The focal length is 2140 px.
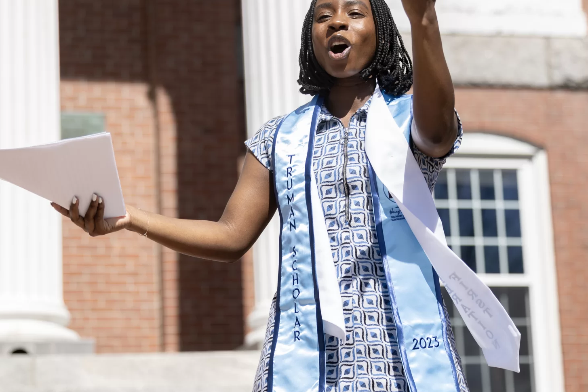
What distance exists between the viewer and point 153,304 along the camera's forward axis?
18212 millimetres

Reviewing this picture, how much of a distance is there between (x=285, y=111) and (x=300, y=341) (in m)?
11.0

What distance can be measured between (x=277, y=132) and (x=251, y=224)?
0.23m

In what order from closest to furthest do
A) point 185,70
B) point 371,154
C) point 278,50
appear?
point 371,154
point 278,50
point 185,70

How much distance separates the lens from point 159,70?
18.8 metres

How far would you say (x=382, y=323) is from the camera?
14.7 ft

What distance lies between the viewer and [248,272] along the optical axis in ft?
59.7

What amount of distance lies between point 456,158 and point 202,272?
2.38 m

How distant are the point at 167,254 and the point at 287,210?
1342 cm

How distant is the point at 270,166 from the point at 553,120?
44.3 feet

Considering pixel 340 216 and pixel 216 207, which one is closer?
pixel 340 216

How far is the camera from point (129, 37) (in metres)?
19.1

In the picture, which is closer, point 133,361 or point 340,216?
point 340,216

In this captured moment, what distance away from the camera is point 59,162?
178 inches

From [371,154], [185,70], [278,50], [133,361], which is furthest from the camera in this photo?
[185,70]

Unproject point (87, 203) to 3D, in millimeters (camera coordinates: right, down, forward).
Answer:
(-453, 16, 4698)

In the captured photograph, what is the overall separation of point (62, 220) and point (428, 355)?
1259cm

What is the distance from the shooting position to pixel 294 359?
446 centimetres

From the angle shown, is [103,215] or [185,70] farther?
[185,70]

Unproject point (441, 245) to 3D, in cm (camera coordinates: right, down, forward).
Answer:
(31, 10, 450)

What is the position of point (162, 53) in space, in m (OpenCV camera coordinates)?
(-1.16, -1.26, 18.91)

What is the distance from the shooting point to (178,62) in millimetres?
18883

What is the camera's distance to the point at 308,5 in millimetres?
15918
